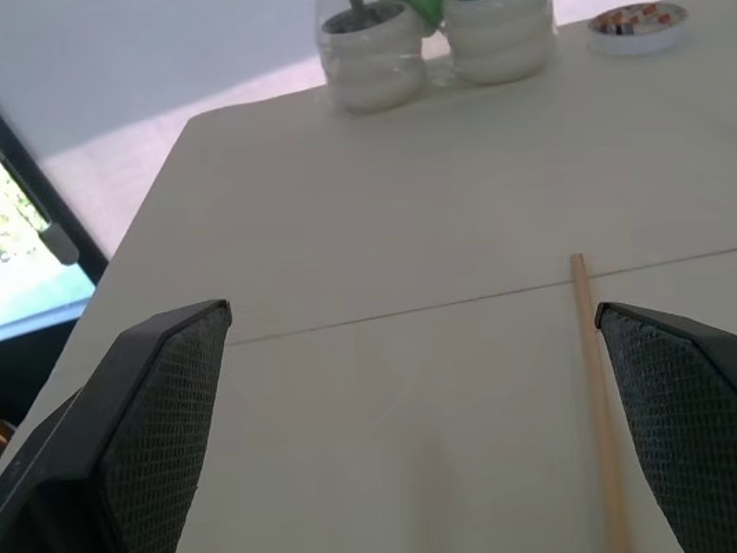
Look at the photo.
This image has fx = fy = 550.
From the camera, how far is the point at (x=133, y=521), in cm? Just the number. Answer: 6.3
Give the 3D distance separating the point at (x=481, y=321) and the point at (x=465, y=83). I need it in cm. Just the number. Answer: 32.1
Estimate the true distance between the point at (x=718, y=407) and the point at (x=133, y=521). I need it in cm. Just the number. Answer: 7.3
